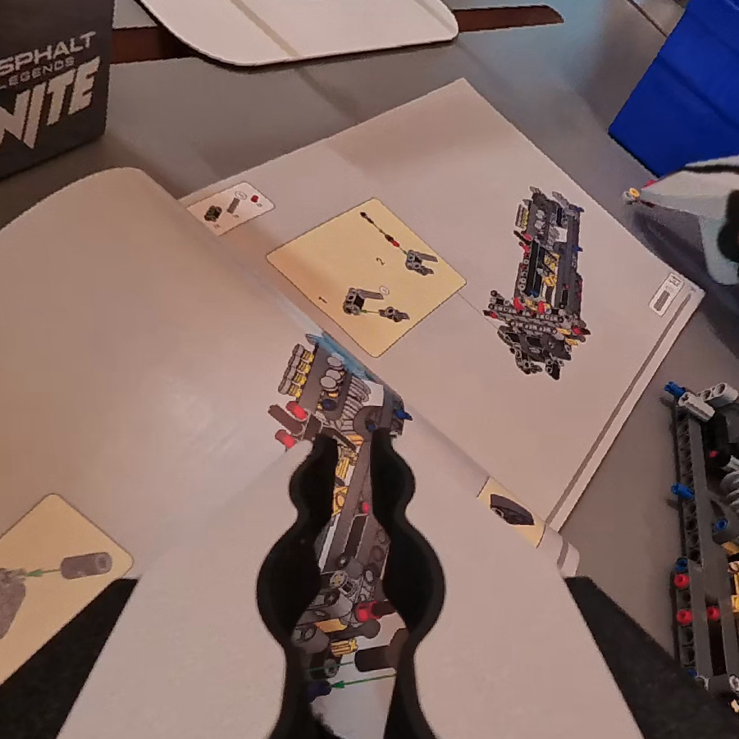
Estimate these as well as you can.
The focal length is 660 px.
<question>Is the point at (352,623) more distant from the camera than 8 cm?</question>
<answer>Yes.</answer>
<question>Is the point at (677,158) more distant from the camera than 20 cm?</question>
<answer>Yes.</answer>
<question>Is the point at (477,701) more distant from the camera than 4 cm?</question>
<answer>Yes.</answer>
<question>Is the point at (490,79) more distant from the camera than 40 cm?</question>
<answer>Yes.</answer>
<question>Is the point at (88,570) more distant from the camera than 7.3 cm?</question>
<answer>Yes.</answer>
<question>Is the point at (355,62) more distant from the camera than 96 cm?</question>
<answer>No.</answer>
